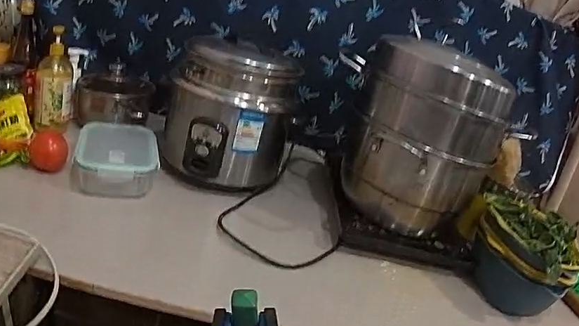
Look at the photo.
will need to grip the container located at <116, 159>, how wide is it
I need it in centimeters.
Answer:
14.7cm
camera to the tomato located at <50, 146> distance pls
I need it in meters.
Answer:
0.721m
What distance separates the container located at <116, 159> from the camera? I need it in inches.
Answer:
27.6in
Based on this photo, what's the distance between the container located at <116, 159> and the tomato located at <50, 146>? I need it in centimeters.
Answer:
14.1cm
